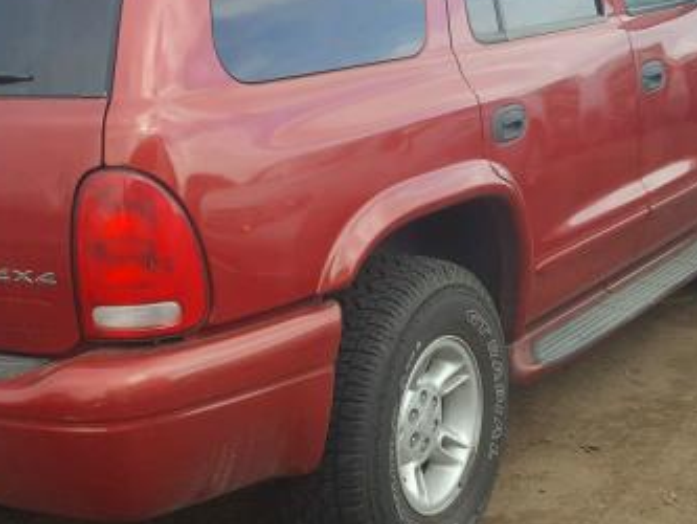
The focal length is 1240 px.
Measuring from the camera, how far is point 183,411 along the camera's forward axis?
2.28 meters

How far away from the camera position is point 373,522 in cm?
277

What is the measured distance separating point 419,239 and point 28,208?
121cm

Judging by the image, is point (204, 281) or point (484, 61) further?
point (484, 61)

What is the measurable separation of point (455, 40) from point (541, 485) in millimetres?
1275

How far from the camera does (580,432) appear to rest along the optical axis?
3.89m

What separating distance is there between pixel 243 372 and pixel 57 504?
433mm

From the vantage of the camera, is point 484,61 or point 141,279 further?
point 484,61

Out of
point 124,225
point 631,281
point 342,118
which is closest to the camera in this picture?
point 124,225

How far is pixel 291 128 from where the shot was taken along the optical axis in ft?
8.17

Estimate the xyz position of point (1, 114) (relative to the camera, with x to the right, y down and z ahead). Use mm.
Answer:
(-652, -277, 2289)

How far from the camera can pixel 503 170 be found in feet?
10.3

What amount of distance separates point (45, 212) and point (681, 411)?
2.48 metres

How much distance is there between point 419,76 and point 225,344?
0.90 metres

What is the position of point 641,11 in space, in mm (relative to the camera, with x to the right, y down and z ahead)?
(928, -797, 4039)

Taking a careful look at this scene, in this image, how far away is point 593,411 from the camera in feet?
13.3

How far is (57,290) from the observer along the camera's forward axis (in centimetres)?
225

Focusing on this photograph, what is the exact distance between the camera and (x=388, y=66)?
112 inches

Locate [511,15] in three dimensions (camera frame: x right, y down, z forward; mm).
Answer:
(436, -660, 3375)

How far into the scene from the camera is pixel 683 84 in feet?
13.6

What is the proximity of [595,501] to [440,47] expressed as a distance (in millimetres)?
1295

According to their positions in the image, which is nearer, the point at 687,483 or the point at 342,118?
the point at 342,118

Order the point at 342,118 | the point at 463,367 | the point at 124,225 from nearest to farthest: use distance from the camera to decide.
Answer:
the point at 124,225 → the point at 342,118 → the point at 463,367
